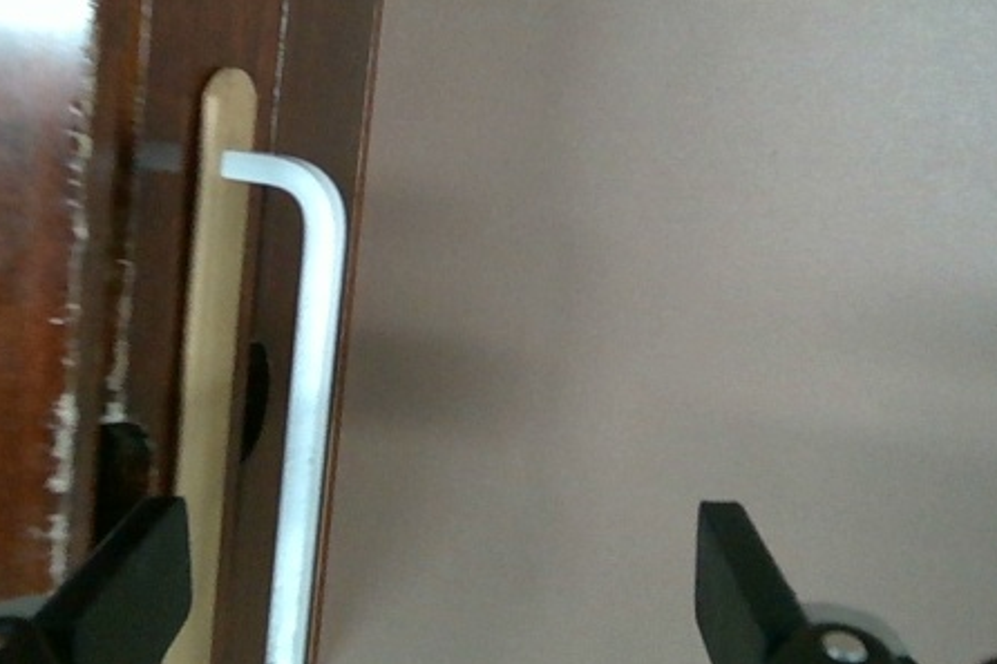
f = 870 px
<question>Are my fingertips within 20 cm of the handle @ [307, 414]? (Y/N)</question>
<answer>Y</answer>
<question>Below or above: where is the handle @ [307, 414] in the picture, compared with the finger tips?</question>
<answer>above</answer>
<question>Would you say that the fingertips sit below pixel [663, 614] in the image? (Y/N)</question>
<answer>N</answer>
